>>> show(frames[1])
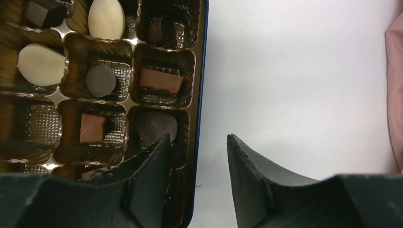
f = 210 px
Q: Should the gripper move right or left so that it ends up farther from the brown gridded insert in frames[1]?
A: right
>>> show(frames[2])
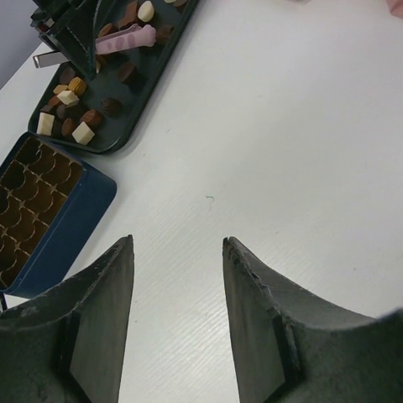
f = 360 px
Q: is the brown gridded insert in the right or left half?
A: left
